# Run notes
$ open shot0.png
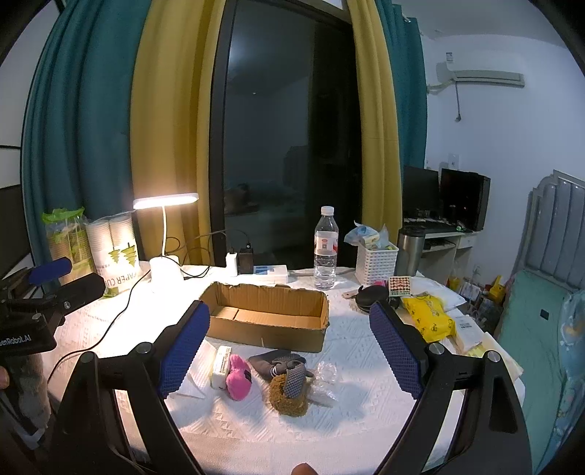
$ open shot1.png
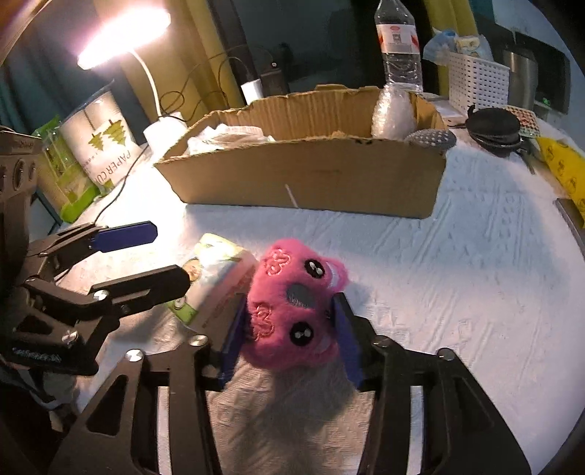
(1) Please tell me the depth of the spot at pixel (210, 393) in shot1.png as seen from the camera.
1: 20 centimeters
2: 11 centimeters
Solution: 2
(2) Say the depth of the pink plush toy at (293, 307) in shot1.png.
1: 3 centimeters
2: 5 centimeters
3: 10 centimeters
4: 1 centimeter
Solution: 3
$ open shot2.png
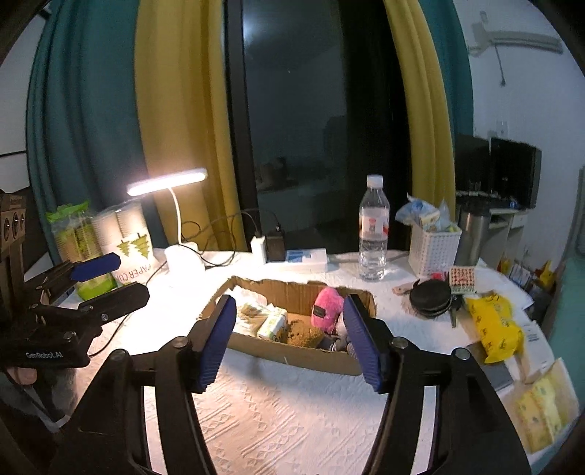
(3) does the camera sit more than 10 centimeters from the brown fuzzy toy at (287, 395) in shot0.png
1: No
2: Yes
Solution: 2
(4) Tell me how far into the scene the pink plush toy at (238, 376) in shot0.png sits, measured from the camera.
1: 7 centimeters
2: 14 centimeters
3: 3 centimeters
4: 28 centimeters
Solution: 4
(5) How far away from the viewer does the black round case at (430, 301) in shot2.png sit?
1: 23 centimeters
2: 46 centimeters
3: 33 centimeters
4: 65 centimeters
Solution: 3
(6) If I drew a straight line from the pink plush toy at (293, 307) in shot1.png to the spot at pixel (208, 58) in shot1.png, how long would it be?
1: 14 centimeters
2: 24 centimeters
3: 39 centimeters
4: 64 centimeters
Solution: 4
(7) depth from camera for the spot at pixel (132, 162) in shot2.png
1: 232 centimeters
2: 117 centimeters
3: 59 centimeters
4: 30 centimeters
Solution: 3
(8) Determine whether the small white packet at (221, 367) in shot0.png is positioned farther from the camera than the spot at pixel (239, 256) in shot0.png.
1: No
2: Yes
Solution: 1
